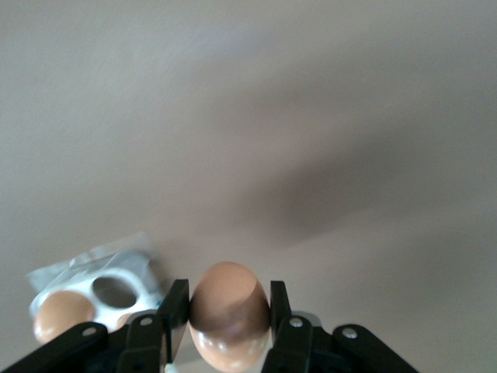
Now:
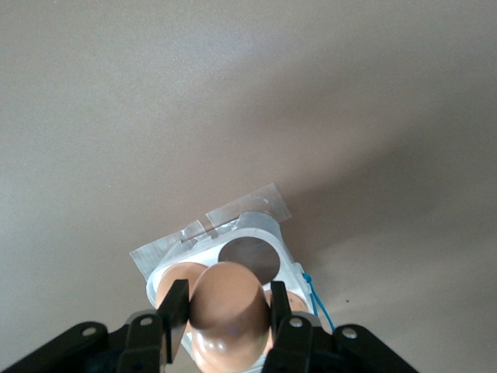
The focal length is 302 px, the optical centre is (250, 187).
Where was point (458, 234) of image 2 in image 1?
[280, 279]
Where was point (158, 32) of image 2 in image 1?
[52, 116]
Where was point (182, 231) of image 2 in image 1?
[72, 262]
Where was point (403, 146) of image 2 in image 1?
[238, 217]
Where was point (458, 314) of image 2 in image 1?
hidden
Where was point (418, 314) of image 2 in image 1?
hidden
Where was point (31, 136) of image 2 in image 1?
out of view
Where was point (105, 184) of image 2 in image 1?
[6, 221]
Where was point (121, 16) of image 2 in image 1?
[20, 101]
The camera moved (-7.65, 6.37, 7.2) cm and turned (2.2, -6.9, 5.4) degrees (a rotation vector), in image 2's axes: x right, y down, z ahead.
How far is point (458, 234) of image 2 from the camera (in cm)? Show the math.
Match in image 1: (280, 279)
Lens distortion: small
With the camera's turn undone = (280, 279) rotated by (-2.2, 6.9, -5.4) degrees = (327, 289)
Parallax in x = 327 - 458 = -131 px
Pixels from centre = 327 - 250 = 77 px
Depth = (focal length * move right - pixels from centre * move ahead) / parallax = (302 * (-7.65) - 77 * 7.2) / (-131) = (-2310.3 - 554.4) / (-131) = -2864.7 / (-131) = 21.9 cm
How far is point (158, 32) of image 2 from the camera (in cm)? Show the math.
Match in image 1: (52, 116)
Lens distortion: small
With the camera's turn undone = (52, 116) rotated by (-2.2, 6.9, -5.4) degrees = (97, 148)
Parallax in y = 148 - 32 = 116 px
Pixels from centre = 148 - 187 = -39 px
Depth = (focal length * move down - pixels from centre * move ahead) / parallax = (302 * 6.37 - (-39) * 7.2) / 116 = (1923.74 - (-280.8)) / 116 = 2204.54 / 116 = 19.0 cm
